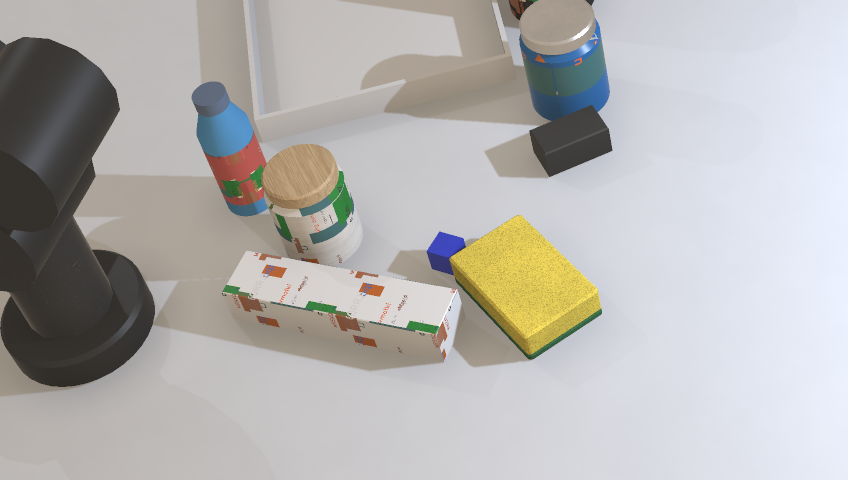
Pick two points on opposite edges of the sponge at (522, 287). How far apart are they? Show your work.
Actual size ≈ 7.8 cm
Endpoints: (490, 318), (560, 253)
Size in pixels = √((560 - 490)² + (318 - 253)²) = 96 px
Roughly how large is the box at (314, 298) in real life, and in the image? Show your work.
Actual size ≈ 20.2 cm
Endpoints: (228, 281), (460, 327)
Size in pixels = √((460 - 228)² + (327 - 281)²) = 237 px
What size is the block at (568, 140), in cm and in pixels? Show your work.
Actual size ≈ 6.5 cm
Endpoints: (536, 155), (606, 125)
Size in pixels = √((606 - 536)² + (155 - 125)²) = 76 px
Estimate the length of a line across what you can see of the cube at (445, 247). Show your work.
Actual size ≈ 3.1 cm
Endpoints: (437, 269), (451, 235)
Size in pixels = √((451 - 437)² + (269 - 235)²) = 37 px
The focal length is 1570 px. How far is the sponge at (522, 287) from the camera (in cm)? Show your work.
Distance = focal length · actual size / size in pixels = 1570 · 7.8 / 96 = 127.6 cm
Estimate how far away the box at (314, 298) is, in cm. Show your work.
Distance = focal length · actual size / size in pixels = 1570 · 20.2 / 237 = 133.8 cm
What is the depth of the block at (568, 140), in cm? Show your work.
Distance = focal length · actual size / size in pixels = 1570 · 6.5 / 76 = 134.3 cm
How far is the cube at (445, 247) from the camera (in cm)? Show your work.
Distance = focal length · actual size / size in pixels = 1570 · 3.1 / 37 = 131.5 cm
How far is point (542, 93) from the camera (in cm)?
138.4
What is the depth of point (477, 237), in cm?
134.0
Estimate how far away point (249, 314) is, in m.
1.319
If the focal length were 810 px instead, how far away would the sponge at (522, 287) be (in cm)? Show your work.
Distance = focal length · actual size / size in pixels = 810 · 7.8 / 96 = 65.8 cm
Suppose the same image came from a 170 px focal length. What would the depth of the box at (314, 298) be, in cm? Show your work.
Distance = focal length · actual size / size in pixels = 170 · 20.2 / 237 = 14.5 cm
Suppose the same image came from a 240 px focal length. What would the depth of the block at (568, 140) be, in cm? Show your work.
Distance = focal length · actual size / size in pixels = 240 · 6.5 / 76 = 20.5 cm
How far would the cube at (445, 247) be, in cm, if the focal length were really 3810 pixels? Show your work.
Distance = focal length · actual size / size in pixels = 3810 · 3.1 / 37 = 319.2 cm
